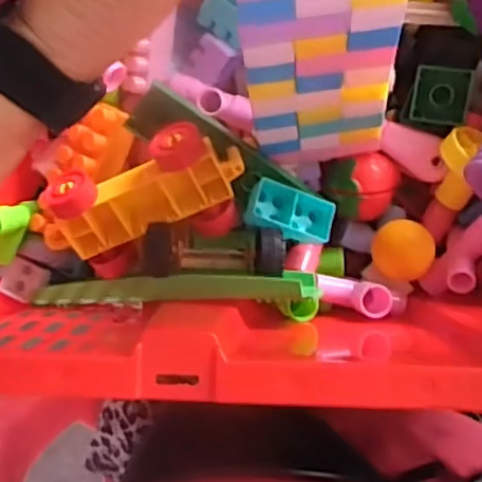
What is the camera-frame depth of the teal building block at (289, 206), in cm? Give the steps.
Edge pixels: (248, 199), (331, 228)
True size parallel to the image plane ≈ 5.1 cm
Apparent size = √((331 − 248)² + (228 − 199)²) = 88 px
Focal length ≈ 680 px
Depth = focal length × true size ÷ apparent size = 680 × 5.1 ÷ 88 = 39.4 cm
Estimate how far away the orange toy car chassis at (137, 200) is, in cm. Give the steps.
Edge pixels: (31, 224), (234, 147)
True size parallel to the image plane ≈ 12.3 cm
Apparent size = √((234 − 31)² + (224 − 147)²) = 217 px
Depth = focal length × true size ÷ apparent size = 680 × 12.3 ÷ 217 = 38.5 cm
